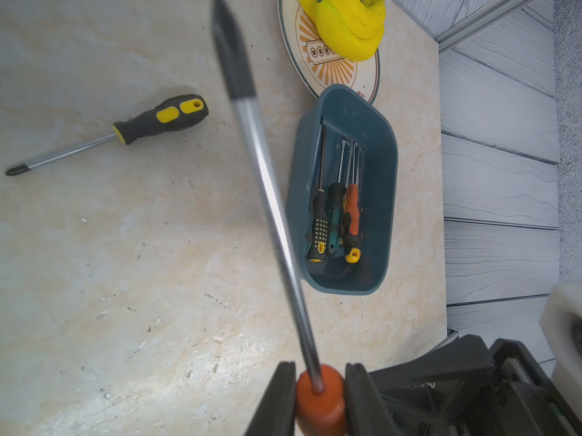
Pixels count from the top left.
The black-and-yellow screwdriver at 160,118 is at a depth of 23.2 cm.
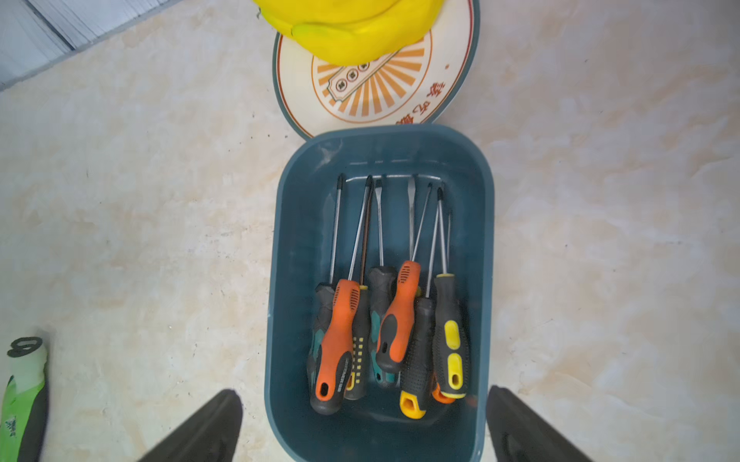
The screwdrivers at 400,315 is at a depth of 21.1 cm.
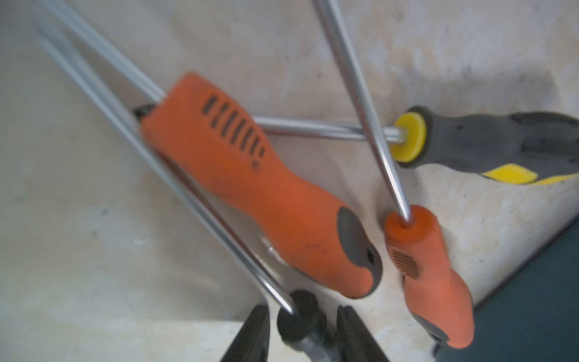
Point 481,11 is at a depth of 6.4 cm.
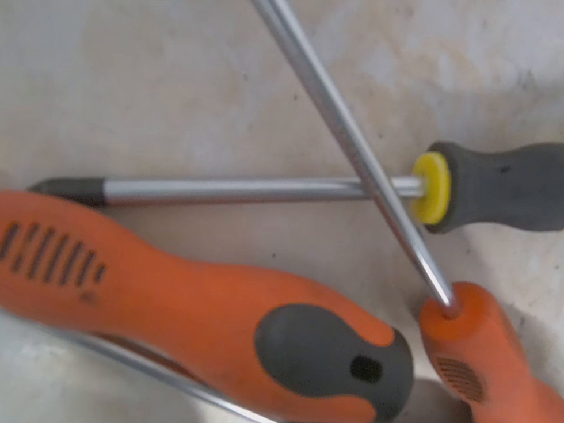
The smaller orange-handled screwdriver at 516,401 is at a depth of 8.9 cm.
